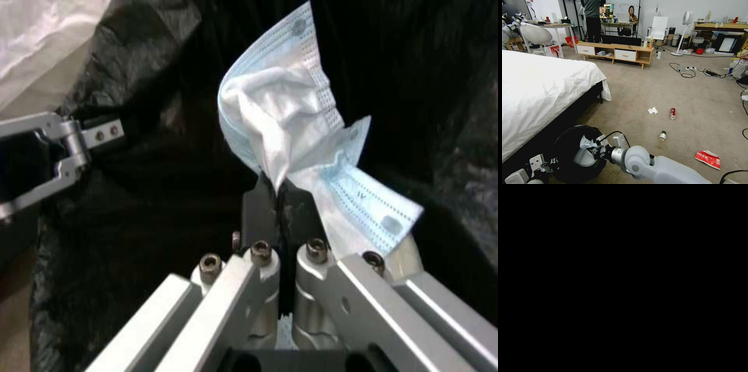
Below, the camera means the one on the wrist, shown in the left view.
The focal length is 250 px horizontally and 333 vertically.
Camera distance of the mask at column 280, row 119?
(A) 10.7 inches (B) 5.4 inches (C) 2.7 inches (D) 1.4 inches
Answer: (B) 5.4 inches
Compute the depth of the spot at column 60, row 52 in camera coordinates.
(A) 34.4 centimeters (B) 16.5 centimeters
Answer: (A) 34.4 centimeters
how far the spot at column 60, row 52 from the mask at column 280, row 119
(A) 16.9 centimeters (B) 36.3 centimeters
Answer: (B) 36.3 centimeters
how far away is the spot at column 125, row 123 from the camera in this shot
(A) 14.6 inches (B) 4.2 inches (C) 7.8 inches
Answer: (C) 7.8 inches
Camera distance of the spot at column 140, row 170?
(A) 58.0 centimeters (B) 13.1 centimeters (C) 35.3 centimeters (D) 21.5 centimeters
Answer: (D) 21.5 centimeters
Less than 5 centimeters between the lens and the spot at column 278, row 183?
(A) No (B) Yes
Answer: (A) No
